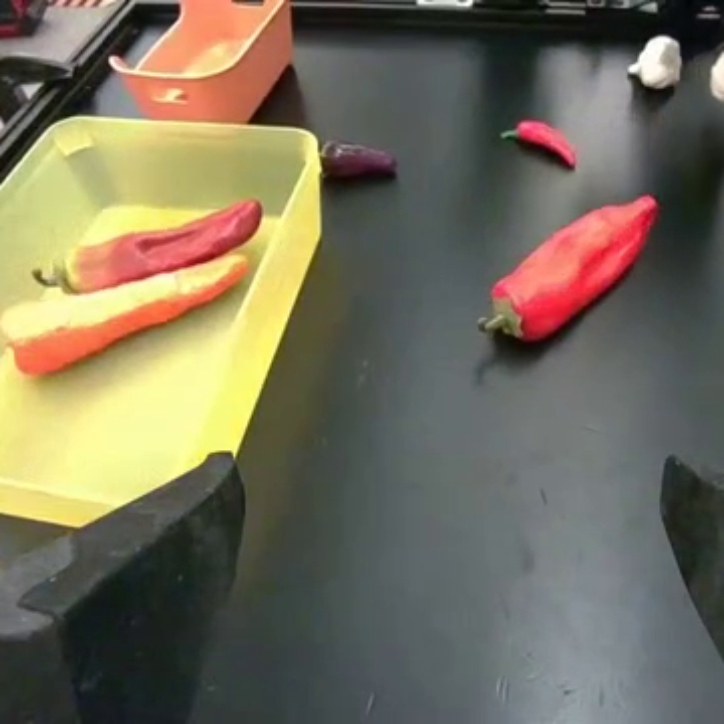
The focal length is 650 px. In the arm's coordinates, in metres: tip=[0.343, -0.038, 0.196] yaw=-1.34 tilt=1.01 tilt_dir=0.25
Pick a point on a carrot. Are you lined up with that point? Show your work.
Carrot: at (121, 318)
Going straight down, the gripper lands at: (445, 714)
Gap right in the image ≈ -0.178 m
Gap up in the image ≈ 0.204 m
Image right, in the arm's axes = (cos(yaw), sin(yaw)) = (cos(-1.34), sin(-1.34)) = (0.229, -0.973)
Image up, in the arm's axes = (-sin(yaw), cos(yaw)) = (0.973, 0.229)
Move = gap right × image right + gap up × image up = -0.178 × (0.229, -0.973) + 0.204 × (0.973, 0.229) = (0.158, 0.220) m
New position = tip + move = (0.343, -0.038) + (0.158, 0.220) = (0.501, 0.182) m
Length of the move = √(0.158² + 0.220²) = 0.271 m
Lined up (within 0.02 m)? 0.271 ≥ 0.02, so no
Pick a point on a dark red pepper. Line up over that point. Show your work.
Dark red pepper: at (151, 246)
Going straight down, the gripper lands at: (445, 714)
Gap right in the image ≈ -0.169 m
Gap up in the image ≈ 0.253 m
Image right, in the arm's axes = (cos(yaw), sin(yaw)) = (cos(-1.34), sin(-1.34)) = (0.229, -0.973)
Image up, in the arm's axes = (-sin(yaw), cos(yaw)) = (0.973, 0.229)
Move = gap right × image right + gap up × image up = -0.169 × (0.229, -0.973) + 0.253 × (0.973, 0.229) = (0.207, 0.222) m
New position = tip + move = (0.343, -0.038) + (0.207, 0.222) = (0.550, 0.184) m
Length of the move = √(0.207² + 0.222²) = 0.304 m
Lined up before the move (within 0.02 m)? 0.304 ≥ 0.02, so no
